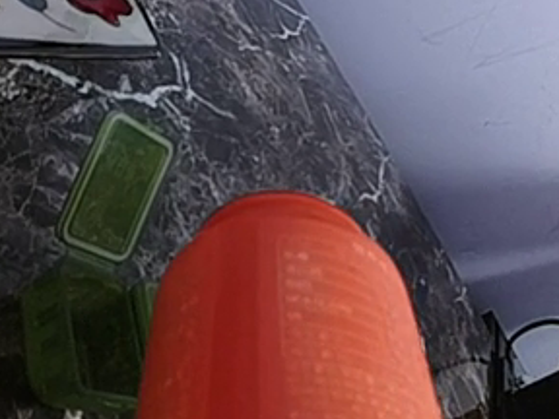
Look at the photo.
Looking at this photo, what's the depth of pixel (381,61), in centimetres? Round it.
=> That's 77 cm.
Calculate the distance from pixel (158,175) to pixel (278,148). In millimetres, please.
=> 229 mm
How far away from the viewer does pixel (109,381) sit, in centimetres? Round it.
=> Somewhere near 16 cm.
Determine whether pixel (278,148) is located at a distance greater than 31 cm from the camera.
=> Yes
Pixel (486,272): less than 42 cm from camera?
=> No
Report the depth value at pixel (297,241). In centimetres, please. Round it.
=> Close to 11 cm.
